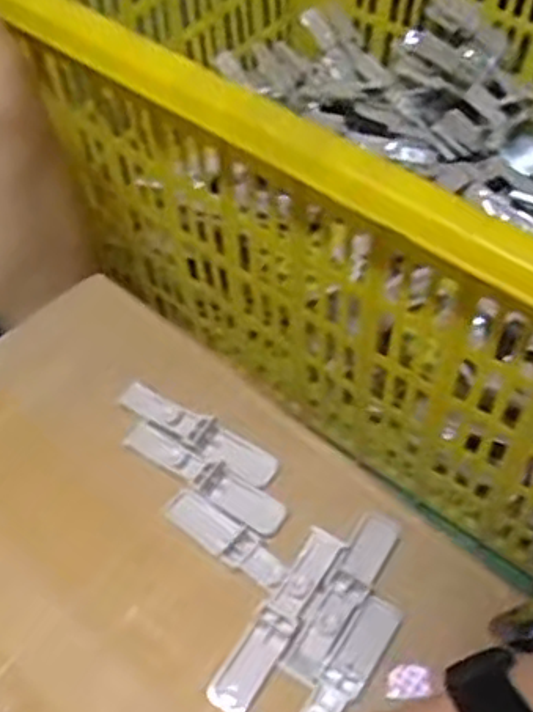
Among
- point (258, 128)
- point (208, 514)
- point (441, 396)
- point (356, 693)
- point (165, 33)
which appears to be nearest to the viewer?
point (356, 693)

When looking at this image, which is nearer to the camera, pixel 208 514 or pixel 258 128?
pixel 208 514

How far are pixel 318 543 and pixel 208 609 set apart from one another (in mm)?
65

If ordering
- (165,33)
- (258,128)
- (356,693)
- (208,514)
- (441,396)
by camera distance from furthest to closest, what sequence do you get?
1. (165,33)
2. (441,396)
3. (258,128)
4. (208,514)
5. (356,693)

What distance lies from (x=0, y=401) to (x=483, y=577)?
28.5 centimetres

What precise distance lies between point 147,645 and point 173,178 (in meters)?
0.386

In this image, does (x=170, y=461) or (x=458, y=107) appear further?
(x=458, y=107)

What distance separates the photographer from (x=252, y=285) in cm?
72.3

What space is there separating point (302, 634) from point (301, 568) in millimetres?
36

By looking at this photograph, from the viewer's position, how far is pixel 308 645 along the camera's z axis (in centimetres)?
42.1

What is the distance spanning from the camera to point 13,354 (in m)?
0.538

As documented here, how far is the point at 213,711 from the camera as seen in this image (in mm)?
409

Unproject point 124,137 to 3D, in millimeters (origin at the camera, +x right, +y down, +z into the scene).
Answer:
(-112, -170, 704)

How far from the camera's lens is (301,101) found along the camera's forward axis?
1064 mm

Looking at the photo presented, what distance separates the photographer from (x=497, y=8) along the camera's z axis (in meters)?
1.054

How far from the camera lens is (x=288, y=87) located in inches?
42.26

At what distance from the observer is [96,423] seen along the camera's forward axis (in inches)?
19.77

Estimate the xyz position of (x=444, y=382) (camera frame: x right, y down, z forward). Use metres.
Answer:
(0.130, 0.021, 0.654)

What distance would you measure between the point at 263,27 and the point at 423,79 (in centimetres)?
22.4

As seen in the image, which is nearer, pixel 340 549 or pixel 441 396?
pixel 340 549

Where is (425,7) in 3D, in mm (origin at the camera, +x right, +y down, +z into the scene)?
(189, -415, 1097)

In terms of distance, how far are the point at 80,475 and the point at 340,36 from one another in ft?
2.661

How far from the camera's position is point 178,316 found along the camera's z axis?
2.866 feet
